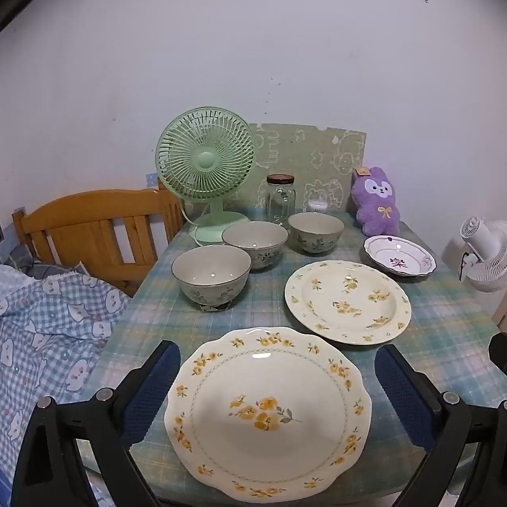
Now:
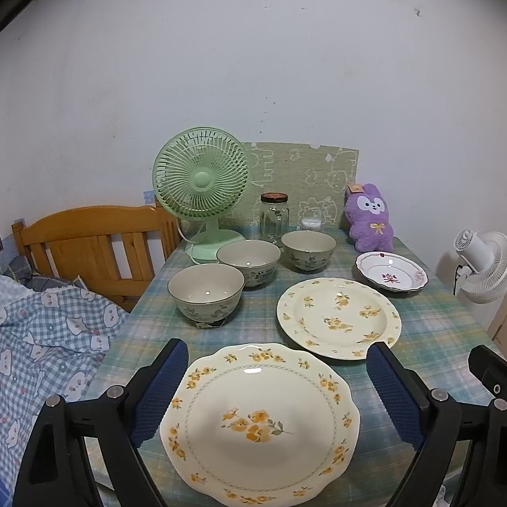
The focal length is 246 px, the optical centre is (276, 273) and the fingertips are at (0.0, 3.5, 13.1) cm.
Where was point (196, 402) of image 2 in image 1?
[201, 389]
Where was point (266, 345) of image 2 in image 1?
[274, 329]
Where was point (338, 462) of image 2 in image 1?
[349, 452]
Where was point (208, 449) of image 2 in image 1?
[215, 439]
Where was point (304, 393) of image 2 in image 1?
[314, 379]
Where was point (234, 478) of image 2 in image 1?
[242, 469]
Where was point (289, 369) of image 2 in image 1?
[298, 353]
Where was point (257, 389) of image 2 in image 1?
[265, 375]
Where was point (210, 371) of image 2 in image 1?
[216, 356]
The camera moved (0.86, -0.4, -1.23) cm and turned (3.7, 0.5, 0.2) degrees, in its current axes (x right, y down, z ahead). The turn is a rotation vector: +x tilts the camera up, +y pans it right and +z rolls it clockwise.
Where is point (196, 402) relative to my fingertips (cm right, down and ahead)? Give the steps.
Same point in image 1: (201, 389)
Lens distortion: too large to triangulate
Depth ~ 25.5 cm
Right of the camera ~ -9.6 cm
Down from the camera ~ 15.4 cm
Offset = (right, down, depth) - fingertips = (-9.6, 15.4, 25.5) - (0.0, 3.5, 13.1) = (-9.6, 11.9, 12.4) cm
Between the fingers? no
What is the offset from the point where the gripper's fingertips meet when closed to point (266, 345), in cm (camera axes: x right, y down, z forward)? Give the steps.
Same point in image 1: (274, 329)
Lens distortion: small
Without the rotation = (274, 329) rotated by (-3.7, -0.5, -0.2) degrees = (272, 346)
Shift in x = 272 - 266 = 6 px, too small to triangulate
Depth ~ 32.0 cm
Right of the camera ~ -1.3 cm
Down from the camera ~ 9.6 cm
Offset = (right, down, depth) - fingertips = (-1.3, 9.6, 32.0) - (0.0, 3.5, 13.1) = (-1.3, 6.1, 18.9) cm
Between the fingers? no
